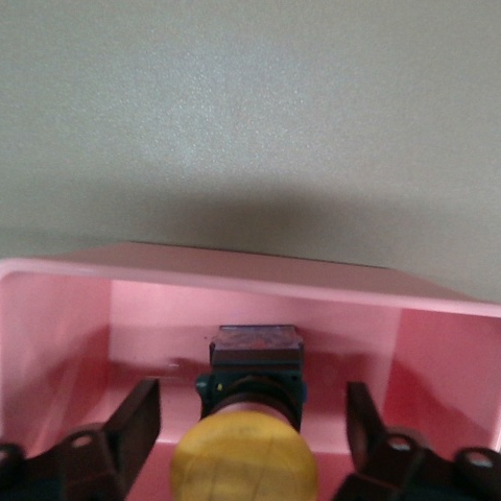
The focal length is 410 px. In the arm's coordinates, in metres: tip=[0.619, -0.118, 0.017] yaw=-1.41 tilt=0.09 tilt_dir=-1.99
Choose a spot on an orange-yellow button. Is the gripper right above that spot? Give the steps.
Orange-yellow button: at (244, 460)
Going straight down, the gripper lands at: (254, 374)
Gap right in the image: about -0.003 m
Gap up in the image: about 0.017 m, after correcting for the viewing angle (in raw pixels, the point is below the landing spot)
Image right, in the arm's axes = (cos(yaw), sin(yaw)) = (cos(-1.41), sin(-1.41)) = (0.160, -0.987)
Image up, in the arm's axes = (-sin(yaw), cos(yaw)) = (0.987, 0.160)
Move = gap right * image right + gap up * image up = -0.003 * (0.160, -0.987) + 0.017 * (0.987, 0.160) = (0.016, 0.006) m
New position = tip + move = (0.619, -0.118) + (0.016, 0.006) = (0.635, -0.112) m
Length of the move = sqrt(0.016^2 + 0.006^2) = 0.017 m
Lined up (within 0.02 m)? 0.017 < 0.02, so yes
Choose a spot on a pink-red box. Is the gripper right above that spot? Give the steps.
Pink-red box: at (62, 312)
Going straight down, the gripper lands at: (254, 374)
Gap right in the image: about -0.062 m
Gap up in the image: about 0.045 m
Image right, in the arm's axes = (cos(yaw), sin(yaw)) = (cos(-1.41), sin(-1.41)) = (0.160, -0.987)
Image up, in the arm's axes = (-sin(yaw), cos(yaw)) = (0.987, 0.160)
Move = gap right * image right + gap up * image up = -0.062 * (0.160, -0.987) + 0.045 * (0.987, 0.160) = (0.034, 0.068) m
New position = tip + move = (0.619, -0.118) + (0.034, 0.068) = (0.653, -0.050) m
Length of the move = sqrt(0.034^2 + 0.068^2) = 0.076 m
Lined up (within 0.02 m)? 0.076 >= 0.02, so no
